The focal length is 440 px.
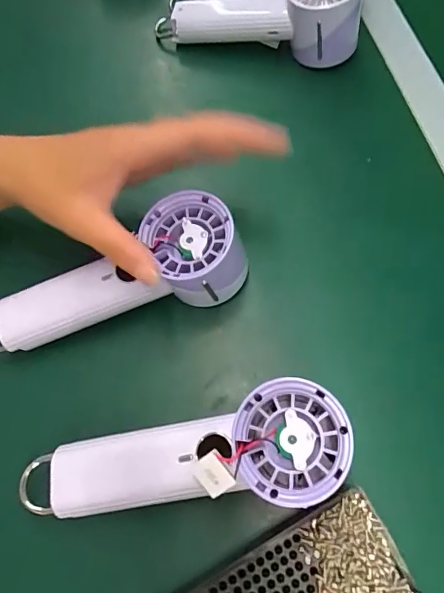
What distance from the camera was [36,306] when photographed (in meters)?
0.31

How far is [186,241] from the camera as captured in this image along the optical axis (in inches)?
11.48

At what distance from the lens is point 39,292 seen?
308 millimetres

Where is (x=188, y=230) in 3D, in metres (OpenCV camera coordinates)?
(-0.022, -0.045, 0.294)

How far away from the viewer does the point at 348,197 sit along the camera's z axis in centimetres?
38.0

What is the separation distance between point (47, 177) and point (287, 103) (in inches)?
10.16

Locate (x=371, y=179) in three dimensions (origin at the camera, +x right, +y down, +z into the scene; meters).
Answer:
(0.128, -0.101, 0.367)

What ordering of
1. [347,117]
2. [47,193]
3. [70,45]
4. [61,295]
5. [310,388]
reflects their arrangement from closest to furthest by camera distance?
[310,388] → [47,193] → [61,295] → [347,117] → [70,45]

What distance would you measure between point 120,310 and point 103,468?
0.10 m

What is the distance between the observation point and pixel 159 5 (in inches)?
17.82

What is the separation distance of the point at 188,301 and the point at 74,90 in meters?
0.34

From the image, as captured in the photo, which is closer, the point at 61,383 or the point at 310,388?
the point at 310,388

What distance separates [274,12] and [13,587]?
486 mm

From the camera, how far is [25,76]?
525mm

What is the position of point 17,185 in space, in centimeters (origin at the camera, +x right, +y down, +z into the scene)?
(-12.7, -7.0, 27.3)

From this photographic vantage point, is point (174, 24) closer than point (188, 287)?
No

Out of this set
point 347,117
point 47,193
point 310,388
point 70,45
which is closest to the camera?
point 310,388

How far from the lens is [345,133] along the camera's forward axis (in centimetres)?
38.6

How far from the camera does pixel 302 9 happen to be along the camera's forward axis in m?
0.35

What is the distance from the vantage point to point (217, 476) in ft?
0.79

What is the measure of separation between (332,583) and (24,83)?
589 millimetres

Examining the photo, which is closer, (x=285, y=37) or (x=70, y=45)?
(x=285, y=37)

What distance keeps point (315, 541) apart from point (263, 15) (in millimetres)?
413
